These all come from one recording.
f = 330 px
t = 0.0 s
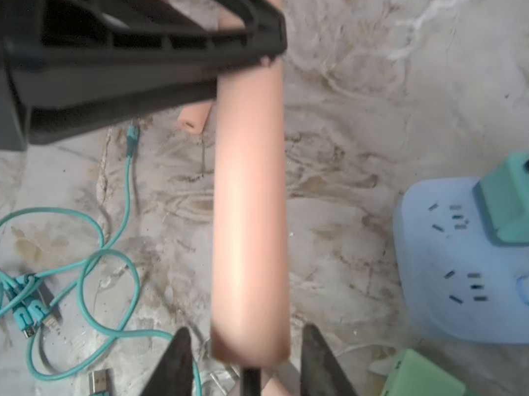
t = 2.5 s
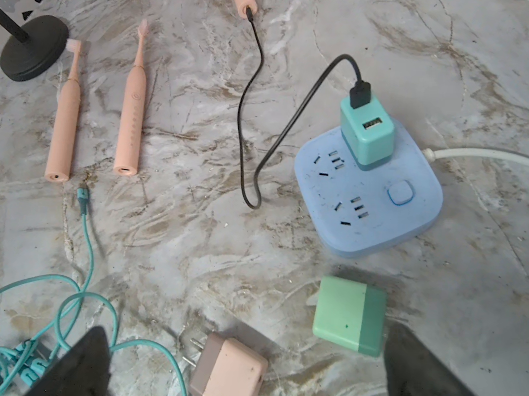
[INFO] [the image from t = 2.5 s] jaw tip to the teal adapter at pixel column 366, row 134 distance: 17 centimetres
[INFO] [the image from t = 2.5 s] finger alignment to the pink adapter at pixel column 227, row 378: left: 2 centimetres; down: 15 centimetres
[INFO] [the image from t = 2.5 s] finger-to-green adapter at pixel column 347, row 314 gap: 16 centimetres
